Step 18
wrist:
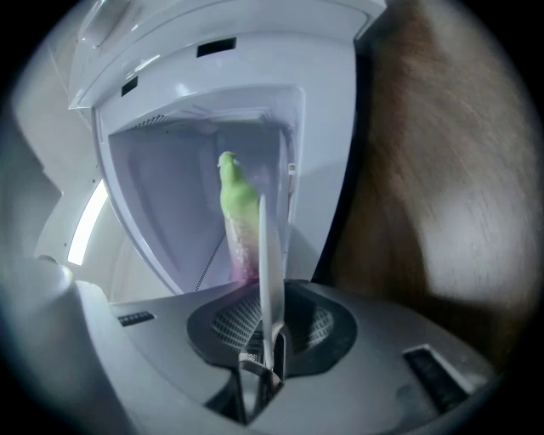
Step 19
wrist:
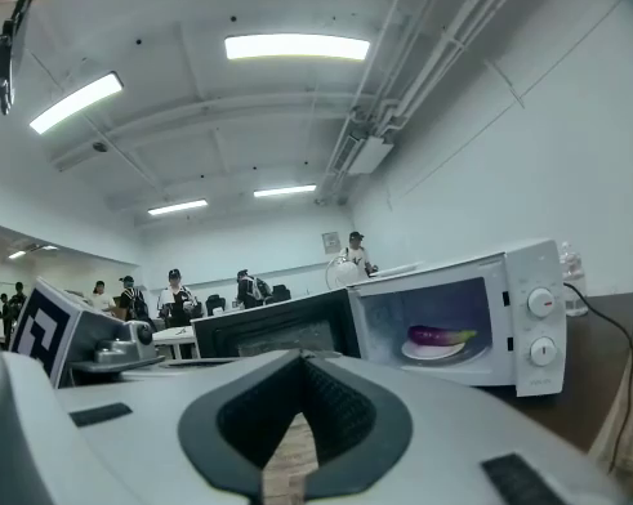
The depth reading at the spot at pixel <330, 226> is 491.7 cm.
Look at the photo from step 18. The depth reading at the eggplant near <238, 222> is 10.1 cm.
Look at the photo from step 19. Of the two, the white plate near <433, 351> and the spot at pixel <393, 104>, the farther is the spot at pixel <393, 104>.
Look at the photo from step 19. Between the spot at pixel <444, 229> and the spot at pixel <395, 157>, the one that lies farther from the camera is the spot at pixel <395, 157>.
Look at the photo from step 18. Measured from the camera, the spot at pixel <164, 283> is 16.7 cm away.
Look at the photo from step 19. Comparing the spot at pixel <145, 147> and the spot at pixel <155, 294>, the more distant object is the spot at pixel <155, 294>.
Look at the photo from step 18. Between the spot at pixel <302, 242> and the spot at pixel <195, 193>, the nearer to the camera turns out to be the spot at pixel <302, 242>.
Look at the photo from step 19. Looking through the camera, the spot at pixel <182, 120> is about 203.4 cm away.
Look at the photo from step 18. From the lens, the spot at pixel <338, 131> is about 6.2 cm away.
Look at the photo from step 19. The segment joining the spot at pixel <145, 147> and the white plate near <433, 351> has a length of 399.1 cm.
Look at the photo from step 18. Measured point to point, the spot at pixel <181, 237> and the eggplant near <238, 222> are 16.0 cm apart.
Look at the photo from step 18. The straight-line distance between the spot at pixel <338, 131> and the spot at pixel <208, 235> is 31.3 cm.
